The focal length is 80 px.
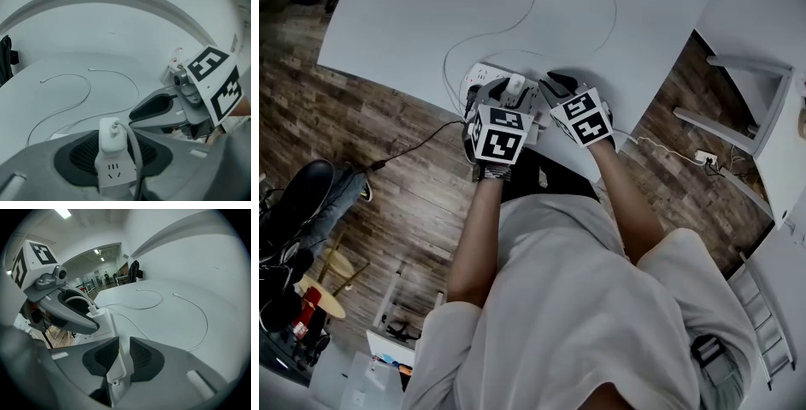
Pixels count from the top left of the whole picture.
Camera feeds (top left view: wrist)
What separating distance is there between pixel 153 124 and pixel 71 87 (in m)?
0.30

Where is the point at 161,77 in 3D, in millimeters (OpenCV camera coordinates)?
(599, -374, 1180)

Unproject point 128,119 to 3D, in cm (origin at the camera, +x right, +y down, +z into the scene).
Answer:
(0.9, 5.4, 21.7)

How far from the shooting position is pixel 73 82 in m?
0.27

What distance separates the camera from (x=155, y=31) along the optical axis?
700 mm

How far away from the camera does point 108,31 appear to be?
640 mm

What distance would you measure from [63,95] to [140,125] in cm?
26.1

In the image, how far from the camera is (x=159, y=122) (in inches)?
4.63

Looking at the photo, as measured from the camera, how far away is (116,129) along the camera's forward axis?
0.09 m

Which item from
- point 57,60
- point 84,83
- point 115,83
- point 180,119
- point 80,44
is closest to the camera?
point 180,119

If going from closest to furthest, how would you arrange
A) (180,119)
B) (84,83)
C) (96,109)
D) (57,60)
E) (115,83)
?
1. (180,119)
2. (96,109)
3. (84,83)
4. (115,83)
5. (57,60)

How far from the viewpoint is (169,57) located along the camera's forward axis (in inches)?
38.22

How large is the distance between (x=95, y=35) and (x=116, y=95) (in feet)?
2.82

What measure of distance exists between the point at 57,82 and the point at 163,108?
1.334ft

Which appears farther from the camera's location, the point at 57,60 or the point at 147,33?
the point at 147,33

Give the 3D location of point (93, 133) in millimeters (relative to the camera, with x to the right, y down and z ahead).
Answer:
(-36, 39, 78)

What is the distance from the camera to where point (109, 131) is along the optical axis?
9.5 cm

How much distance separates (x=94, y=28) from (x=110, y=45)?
27.2 cm

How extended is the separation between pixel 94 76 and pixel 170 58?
1.17 m

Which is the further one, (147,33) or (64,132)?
(147,33)

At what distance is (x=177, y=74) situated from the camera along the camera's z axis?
0.385 feet

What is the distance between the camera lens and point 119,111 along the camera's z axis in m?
0.23

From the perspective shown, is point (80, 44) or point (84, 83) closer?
point (84, 83)
